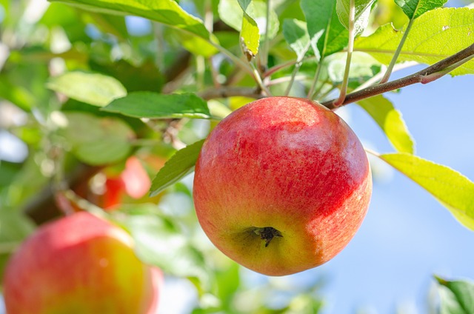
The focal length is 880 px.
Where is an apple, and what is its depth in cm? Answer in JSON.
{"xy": [282, 186], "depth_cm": 37.0}
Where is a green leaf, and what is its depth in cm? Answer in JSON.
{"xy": [160, 106], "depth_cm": 42.7}
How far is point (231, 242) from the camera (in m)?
0.399
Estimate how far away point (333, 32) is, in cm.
44.0
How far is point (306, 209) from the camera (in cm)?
37.5
